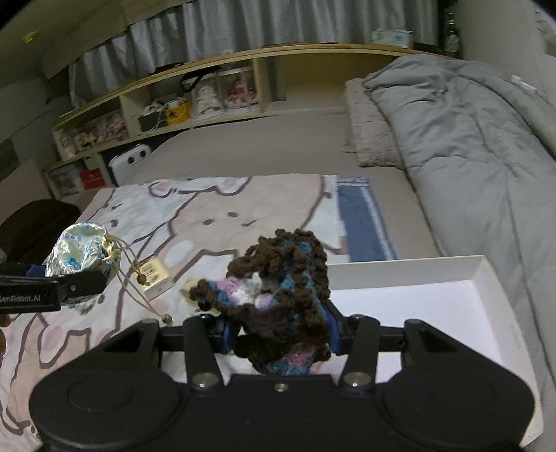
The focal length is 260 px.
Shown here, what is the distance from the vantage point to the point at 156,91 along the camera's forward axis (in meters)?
1.146

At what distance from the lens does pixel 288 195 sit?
530 millimetres

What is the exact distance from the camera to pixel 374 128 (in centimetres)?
64.6

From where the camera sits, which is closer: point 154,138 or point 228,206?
point 228,206

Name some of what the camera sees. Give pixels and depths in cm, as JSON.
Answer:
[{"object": "small tan box", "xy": [156, 275], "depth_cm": 37.5}, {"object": "grey duvet", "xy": [469, 139], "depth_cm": 42.8}, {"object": "cartoon-print blanket", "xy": [195, 216], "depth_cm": 52.4}, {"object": "open white box", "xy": [434, 303], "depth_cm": 30.6}]

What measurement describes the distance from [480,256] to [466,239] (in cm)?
4.9

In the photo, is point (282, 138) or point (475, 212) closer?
point (475, 212)

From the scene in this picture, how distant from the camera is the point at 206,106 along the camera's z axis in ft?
3.474

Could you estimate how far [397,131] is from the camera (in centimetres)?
55.2

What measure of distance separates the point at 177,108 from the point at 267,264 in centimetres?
124.6

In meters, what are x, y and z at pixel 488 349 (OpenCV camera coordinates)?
(0.263, 0.140, 0.234)

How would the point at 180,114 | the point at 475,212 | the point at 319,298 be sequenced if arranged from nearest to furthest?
the point at 319,298 < the point at 475,212 < the point at 180,114

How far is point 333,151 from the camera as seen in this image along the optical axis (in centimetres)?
74.3

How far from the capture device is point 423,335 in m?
0.077

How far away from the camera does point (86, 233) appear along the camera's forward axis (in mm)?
178

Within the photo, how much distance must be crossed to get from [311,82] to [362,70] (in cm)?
26.3

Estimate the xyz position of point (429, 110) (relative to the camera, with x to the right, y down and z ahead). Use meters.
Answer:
(0.354, -0.318, 0.501)

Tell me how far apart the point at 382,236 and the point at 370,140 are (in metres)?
0.351
